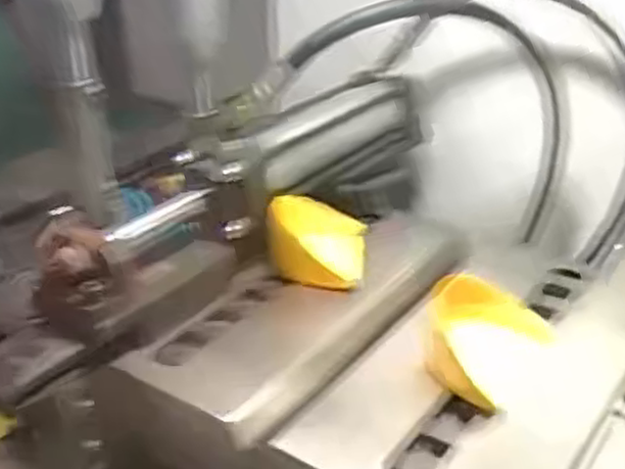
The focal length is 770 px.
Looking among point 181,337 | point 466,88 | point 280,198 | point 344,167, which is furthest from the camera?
point 466,88

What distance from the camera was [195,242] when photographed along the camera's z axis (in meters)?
0.65

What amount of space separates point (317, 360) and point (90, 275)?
0.18m

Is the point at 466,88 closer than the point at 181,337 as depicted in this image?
No

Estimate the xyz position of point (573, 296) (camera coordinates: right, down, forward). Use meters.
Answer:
(0.229, 0.055, 0.676)

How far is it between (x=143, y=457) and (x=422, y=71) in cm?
54.2

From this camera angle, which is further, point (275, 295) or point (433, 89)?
point (433, 89)

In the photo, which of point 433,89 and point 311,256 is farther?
point 433,89

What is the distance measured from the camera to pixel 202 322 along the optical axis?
0.64 meters

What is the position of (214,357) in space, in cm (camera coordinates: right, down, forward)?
(-7.6, 9.6, 60.1)

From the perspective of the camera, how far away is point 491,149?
1019 mm

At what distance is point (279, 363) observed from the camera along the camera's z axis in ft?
1.96

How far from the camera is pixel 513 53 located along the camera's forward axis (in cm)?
84.9

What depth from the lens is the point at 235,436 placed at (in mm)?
545

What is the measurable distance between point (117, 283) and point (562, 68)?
544 millimetres

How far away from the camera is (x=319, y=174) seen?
0.77 m

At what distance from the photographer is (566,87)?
0.87 meters

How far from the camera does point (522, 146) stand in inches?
39.68

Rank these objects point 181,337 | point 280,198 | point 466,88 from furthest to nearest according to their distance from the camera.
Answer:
point 466,88 → point 280,198 → point 181,337

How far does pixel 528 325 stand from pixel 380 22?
27.4 centimetres

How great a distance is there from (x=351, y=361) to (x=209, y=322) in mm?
124

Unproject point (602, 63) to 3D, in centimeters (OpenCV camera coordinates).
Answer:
(30.9, -18.2, 82.5)

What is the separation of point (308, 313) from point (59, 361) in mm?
211
